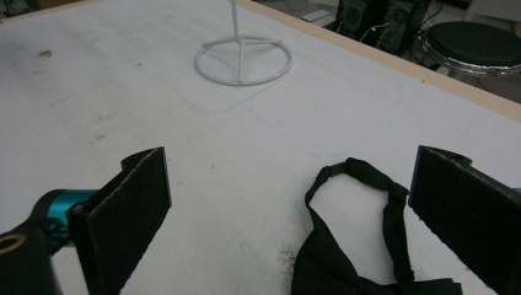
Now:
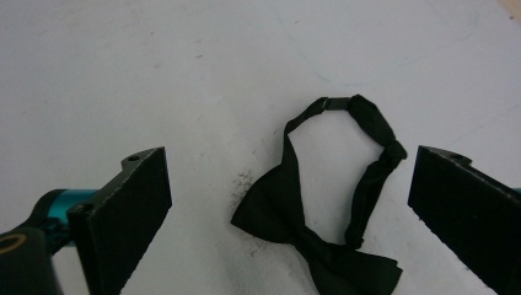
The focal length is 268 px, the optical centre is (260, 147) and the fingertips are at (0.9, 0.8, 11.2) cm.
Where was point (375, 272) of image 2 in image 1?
[439, 294]
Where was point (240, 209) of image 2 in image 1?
[294, 284]
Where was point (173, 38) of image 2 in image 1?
[187, 158]
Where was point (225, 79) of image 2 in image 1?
[240, 177]
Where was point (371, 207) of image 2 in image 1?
[405, 243]
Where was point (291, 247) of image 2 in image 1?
out of view
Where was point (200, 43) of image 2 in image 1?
[210, 156]
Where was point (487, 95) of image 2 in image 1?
[439, 133]
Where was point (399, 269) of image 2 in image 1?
[458, 283]
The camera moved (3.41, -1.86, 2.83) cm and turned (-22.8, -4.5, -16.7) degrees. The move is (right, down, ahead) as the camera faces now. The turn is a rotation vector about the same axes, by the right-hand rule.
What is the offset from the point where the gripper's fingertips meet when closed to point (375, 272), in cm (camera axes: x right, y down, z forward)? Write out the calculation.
In image 1: (439, 294)
Lens distortion: small
Without the rotation = (439, 294) rotated by (22.8, 4.5, 16.7) degrees = (409, 221)
Shift in y = 221 - 272 = -51 px
Pixels from centre = 221 - 147 = 74 px
Depth = (focal length * move down - pixels from centre * move ahead) / shift = (268 * (-1.86) - 74 * 2.83) / (-51) = (-498.48 - 209.42) / (-51) = -707.9 / (-51) = 13.9 cm
Right of the camera = (x - centre x) * depth / focal length = (375 - 260) * 13.9 / 268 = 6.0 cm
Down from the camera = (y - centre y) * depth / focal length = (272 - 147) * 13.9 / 268 = 6.5 cm
Offset = (right, down, depth) - fingertips = (6.0, 6.5, 13.9) - (0.9, 0.8, 11.2) = (5.1, 5.7, 2.7) cm
Between the fingers? no
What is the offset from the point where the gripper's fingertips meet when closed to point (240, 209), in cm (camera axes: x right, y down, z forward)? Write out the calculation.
In image 1: (294, 284)
Lens distortion: small
Without the rotation = (294, 284) rotated by (22.8, 4.5, 16.7) degrees = (288, 175)
Shift in x = 288 - 240 = 48 px
Pixels from centre = 288 - 260 = 28 px
Depth = (focal length * move right - pixels from centre * move ahead) / shift = (268 * 3.41 - 28 * 2.83) / 48 = (913.88 - 79.24) / 48 = 834.64 / 48 = 17.4 cm
Right of the camera = (x - centre x) * depth / focal length = (240 - 260) * 17.4 / 268 = -1.3 cm
Down from the camera = (y - centre y) * depth / focal length = (209 - 147) * 17.4 / 268 = 4.0 cm
Offset = (right, down, depth) - fingertips = (-1.3, 4.0, 17.4) - (0.9, 0.8, 11.2) = (-2.2, 3.2, 6.2) cm
Between the fingers? no
